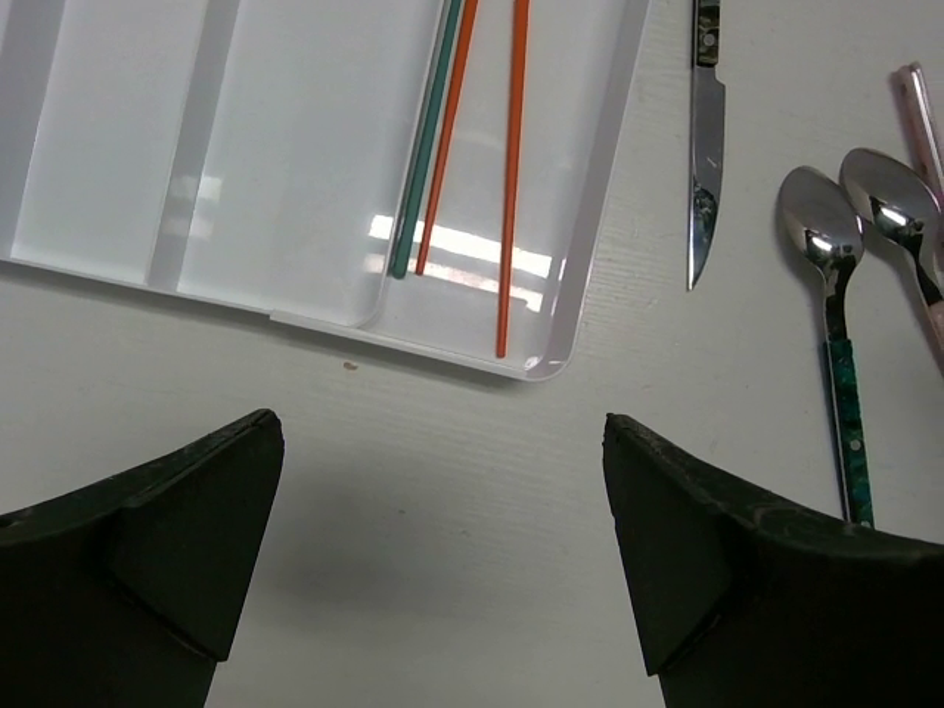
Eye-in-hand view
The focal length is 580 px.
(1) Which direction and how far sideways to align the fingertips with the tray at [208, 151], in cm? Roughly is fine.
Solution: 12 cm left
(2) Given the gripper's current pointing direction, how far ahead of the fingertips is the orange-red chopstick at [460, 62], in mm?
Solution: ~224 mm
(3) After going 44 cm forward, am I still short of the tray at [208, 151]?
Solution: Nope
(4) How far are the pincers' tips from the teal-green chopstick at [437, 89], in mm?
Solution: ~213 mm
